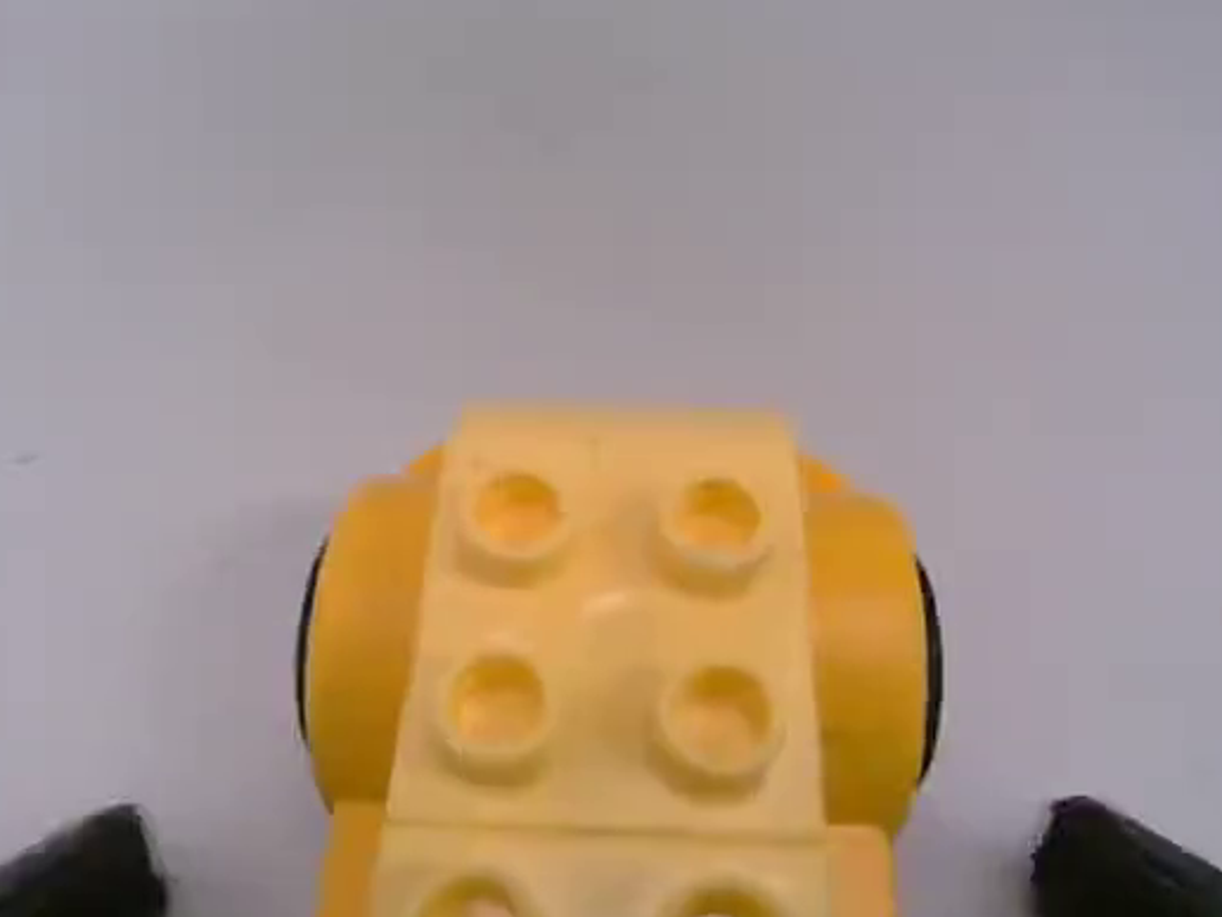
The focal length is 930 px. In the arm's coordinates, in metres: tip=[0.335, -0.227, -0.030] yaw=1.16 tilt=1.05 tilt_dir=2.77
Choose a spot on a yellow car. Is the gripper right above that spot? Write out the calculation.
Yellow car: pixel (614, 726)
Where the gripper would land: (600, 856)
Gap right in the picture ≈ 0.004 m
Gap up in the picture ≈ 0.002 m
Picture right, in the arm's axes = (cos(yaw), sin(yaw)) = (cos(1.16), sin(1.16)) = (0.399, 0.917)
Picture up, in the arm's axes = (-sin(yaw), cos(yaw)) = (-0.917, 0.399)
Move = gap right × picture right + gap up × picture up = 0.004 × (0.399, 0.917) + 0.002 × (-0.917, 0.399) = (0.000, 0.004) m
Goal = tip + move = (0.335, -0.227) + (0.000, 0.004) = (0.335, -0.223) m
Distance to move = √(0.000² + 0.004²) = 0.004 m
Lined up (within 0.02 m)? 0.004 < 0.02, so yes
